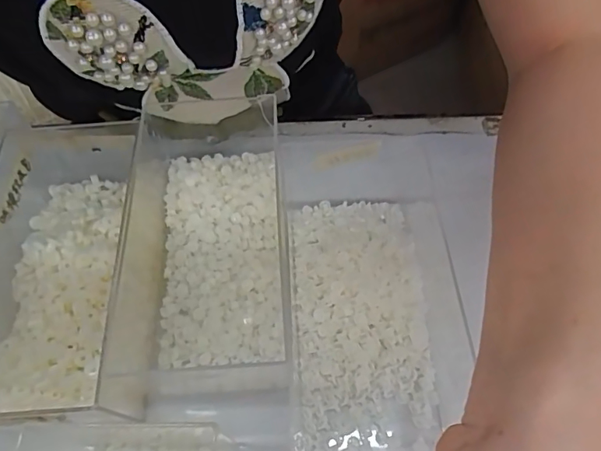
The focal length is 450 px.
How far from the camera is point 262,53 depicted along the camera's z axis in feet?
0.847

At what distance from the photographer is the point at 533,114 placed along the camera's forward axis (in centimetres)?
23.2

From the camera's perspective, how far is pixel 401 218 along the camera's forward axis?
1.051 ft

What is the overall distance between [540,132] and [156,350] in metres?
0.244

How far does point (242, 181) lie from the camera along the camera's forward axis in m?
0.328

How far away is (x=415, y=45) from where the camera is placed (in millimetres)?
1407

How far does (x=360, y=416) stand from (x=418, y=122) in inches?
9.33

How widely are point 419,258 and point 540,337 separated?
0.466 feet

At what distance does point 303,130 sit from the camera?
373mm

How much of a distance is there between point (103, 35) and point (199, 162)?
0.126m

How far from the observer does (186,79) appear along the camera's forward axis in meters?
0.277

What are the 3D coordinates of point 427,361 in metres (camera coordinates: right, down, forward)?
(0.075, 0.081, 0.268)

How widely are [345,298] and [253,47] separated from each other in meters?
0.155

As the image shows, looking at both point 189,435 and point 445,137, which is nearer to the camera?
point 189,435

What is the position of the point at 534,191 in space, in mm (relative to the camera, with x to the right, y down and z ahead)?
(107, -15, 207)

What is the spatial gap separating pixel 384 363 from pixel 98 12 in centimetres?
23.6

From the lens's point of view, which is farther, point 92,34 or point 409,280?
point 409,280

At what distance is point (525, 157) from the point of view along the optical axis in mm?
228

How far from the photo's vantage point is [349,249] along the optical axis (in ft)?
0.955

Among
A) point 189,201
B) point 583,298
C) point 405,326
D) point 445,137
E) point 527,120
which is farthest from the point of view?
point 445,137

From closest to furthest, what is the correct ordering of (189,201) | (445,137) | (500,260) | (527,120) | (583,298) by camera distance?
1. (583,298)
2. (500,260)
3. (527,120)
4. (189,201)
5. (445,137)

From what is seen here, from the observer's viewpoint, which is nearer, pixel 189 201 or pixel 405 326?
pixel 405 326

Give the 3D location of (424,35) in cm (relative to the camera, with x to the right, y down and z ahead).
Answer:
(38.1, -58.4, 139.1)
